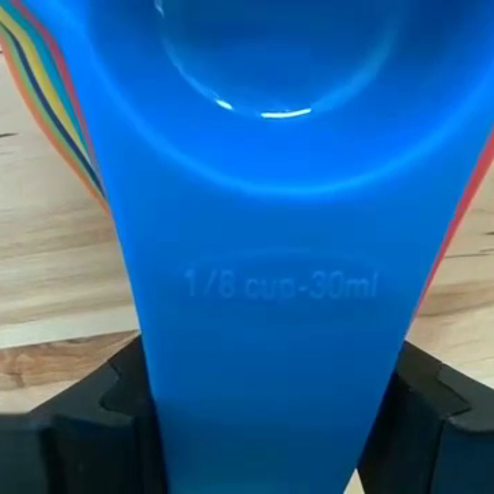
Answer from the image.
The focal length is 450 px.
1. How far are the fingers' ends from the blue handle seen at x=291, y=117? Tell me briefly.
Around 6.4 cm, I'd say.
